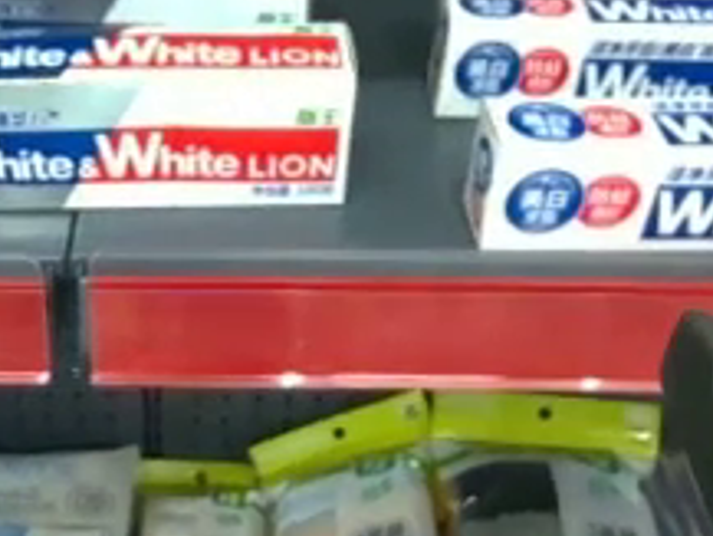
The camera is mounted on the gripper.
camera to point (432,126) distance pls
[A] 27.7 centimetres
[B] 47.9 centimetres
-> B
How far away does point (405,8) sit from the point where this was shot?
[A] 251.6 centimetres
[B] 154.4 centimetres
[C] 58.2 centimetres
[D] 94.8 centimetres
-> C
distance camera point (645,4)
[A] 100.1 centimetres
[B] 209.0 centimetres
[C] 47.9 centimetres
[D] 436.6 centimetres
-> C
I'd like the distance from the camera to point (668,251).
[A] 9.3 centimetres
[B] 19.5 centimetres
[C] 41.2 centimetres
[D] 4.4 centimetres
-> C
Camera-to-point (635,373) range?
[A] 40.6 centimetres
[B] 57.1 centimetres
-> A
